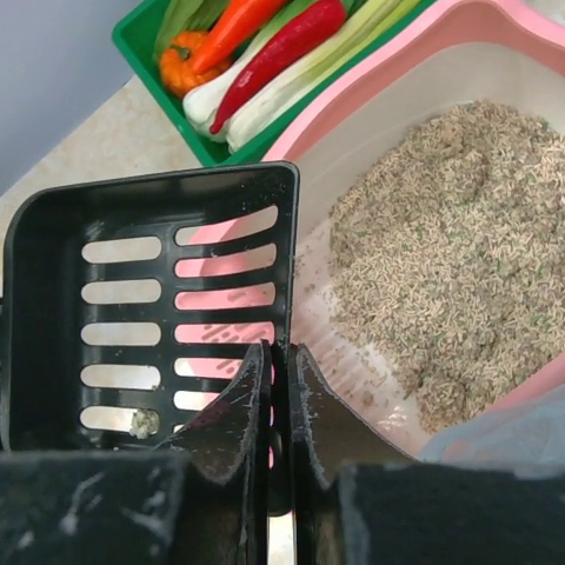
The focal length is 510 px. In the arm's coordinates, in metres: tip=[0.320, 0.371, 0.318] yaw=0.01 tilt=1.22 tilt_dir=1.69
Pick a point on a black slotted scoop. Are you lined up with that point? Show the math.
Black slotted scoop: at (91, 330)
Spot straight below the gripper: (383, 423)
Error right in the image ≈ -0.082 m
Error up in the image ≈ 0.017 m
Image right, in the arm's axes = (cos(yaw), sin(yaw)) = (cos(0.01), sin(0.01)) = (1.000, 0.010)
Image up, in the arm's axes = (-sin(yaw), cos(yaw)) = (-0.010, 1.000)
Move = error right · image right + error up · image up = -0.082 · (1.000, 0.010) + 0.017 · (-0.010, 1.000) = (-0.082, 0.016) m
New position = tip + move = (0.320, 0.371) + (-0.082, 0.016) = (0.238, 0.387) m
Distance to move = √((-0.082)² + 0.016²) = 0.084 m
Lined up (within 0.02 m)? 0.084 ≥ 0.02, so no
